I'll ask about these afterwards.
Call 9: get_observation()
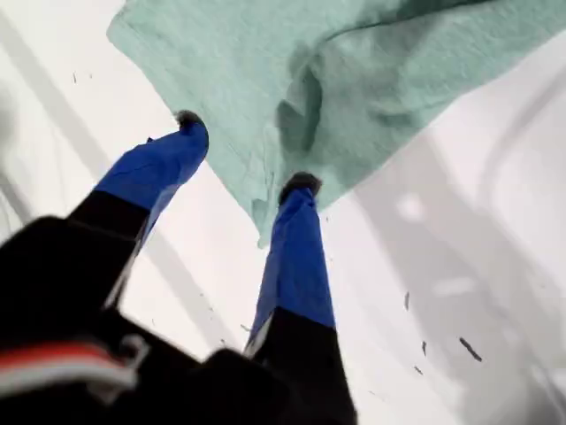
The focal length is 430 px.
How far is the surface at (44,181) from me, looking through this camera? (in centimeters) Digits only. 41.6
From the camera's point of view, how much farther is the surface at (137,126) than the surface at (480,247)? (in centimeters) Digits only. 9.9
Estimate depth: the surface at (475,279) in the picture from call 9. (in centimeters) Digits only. 22.7
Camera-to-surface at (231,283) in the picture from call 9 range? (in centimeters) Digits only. 32.8
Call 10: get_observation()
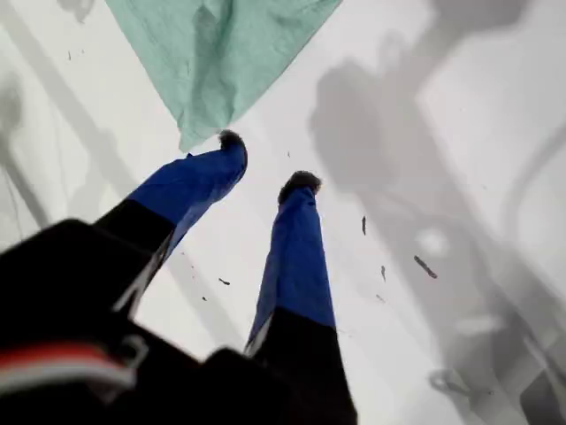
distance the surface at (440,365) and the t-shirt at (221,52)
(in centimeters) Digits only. 23.2
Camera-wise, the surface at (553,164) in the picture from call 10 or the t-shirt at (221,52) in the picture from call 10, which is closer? surface at (553,164) in the picture from call 10
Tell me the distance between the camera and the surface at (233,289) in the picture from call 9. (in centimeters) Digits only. 33.0
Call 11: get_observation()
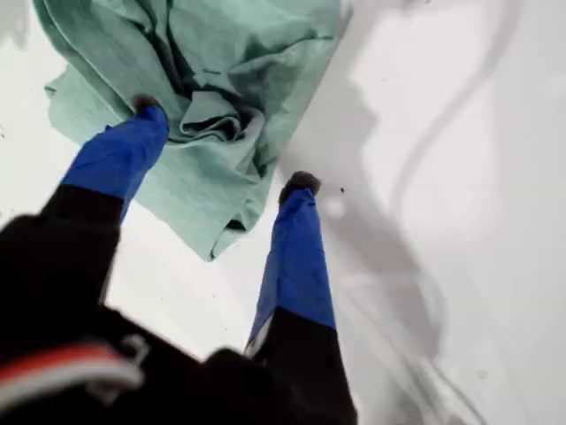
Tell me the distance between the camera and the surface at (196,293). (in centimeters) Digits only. 34.8
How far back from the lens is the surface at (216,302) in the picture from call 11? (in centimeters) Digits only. 34.2
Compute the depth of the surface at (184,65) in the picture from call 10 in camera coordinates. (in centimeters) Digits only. 29.9
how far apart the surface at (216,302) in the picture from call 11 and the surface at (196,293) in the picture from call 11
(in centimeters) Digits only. 1.8
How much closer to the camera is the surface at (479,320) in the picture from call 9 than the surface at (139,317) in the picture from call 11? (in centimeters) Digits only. 15.3
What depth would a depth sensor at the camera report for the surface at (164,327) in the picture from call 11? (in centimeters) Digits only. 37.9
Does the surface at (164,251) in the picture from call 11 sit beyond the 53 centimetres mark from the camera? No
